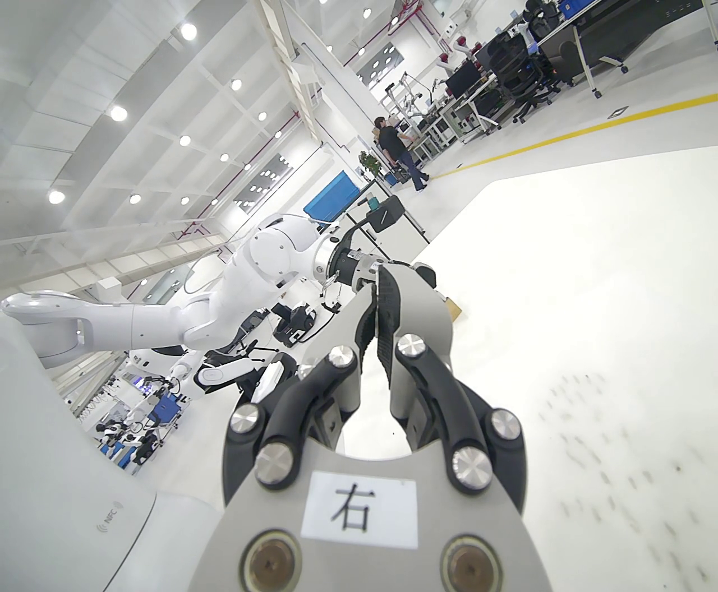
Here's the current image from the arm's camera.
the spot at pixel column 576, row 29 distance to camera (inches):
85.9
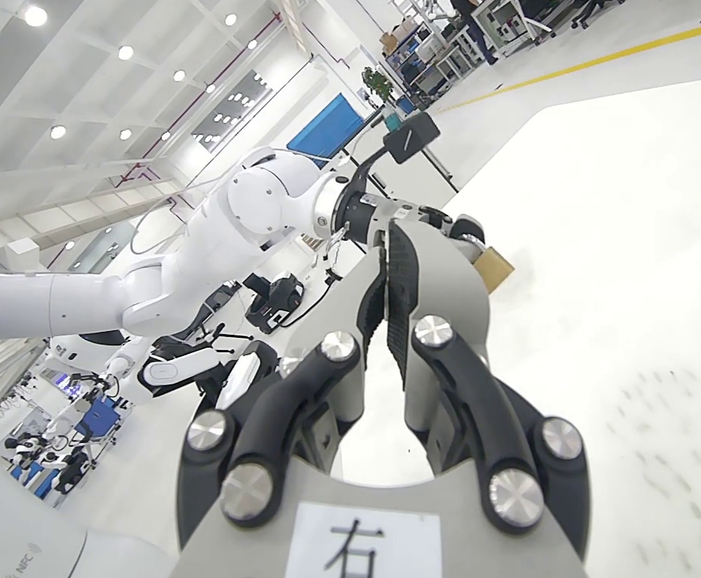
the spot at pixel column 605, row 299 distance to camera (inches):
11.2
